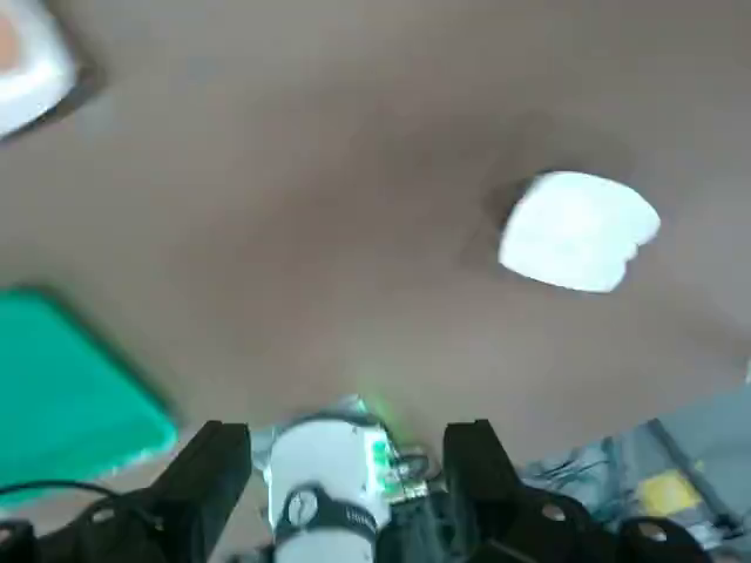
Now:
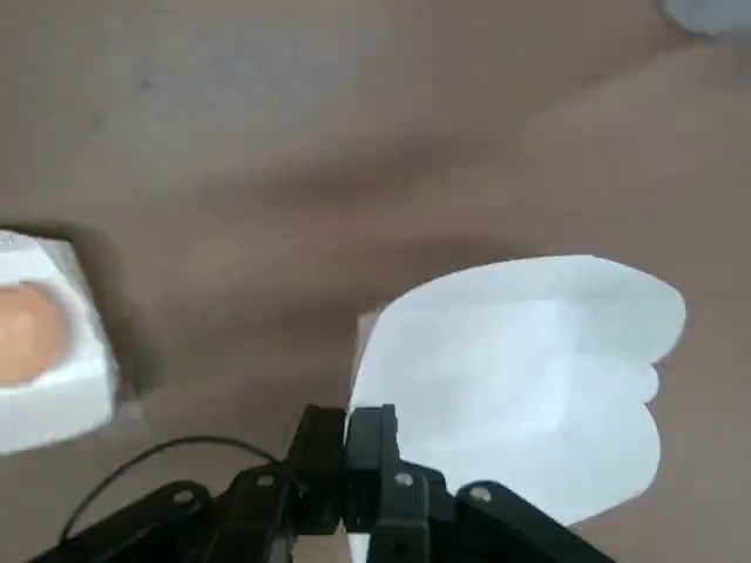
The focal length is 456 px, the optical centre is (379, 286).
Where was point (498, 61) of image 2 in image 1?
out of view
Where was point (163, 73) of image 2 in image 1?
out of view
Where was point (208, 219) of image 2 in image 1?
out of view
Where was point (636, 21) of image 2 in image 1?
out of view
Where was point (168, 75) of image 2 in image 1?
out of view
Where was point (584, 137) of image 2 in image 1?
out of view
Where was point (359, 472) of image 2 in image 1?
on the gripper
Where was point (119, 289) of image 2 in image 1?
out of view
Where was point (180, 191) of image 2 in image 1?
out of view
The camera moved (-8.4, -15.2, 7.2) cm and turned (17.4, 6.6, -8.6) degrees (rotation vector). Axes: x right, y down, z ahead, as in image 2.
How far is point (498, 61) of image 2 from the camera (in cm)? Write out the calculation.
Same point in image 1: out of view, so can't triangulate
Depth by eye ≈ 26.1 cm
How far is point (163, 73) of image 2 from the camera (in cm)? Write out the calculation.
Same point in image 1: out of view, so can't triangulate
Depth by eye ≈ 23.9 cm
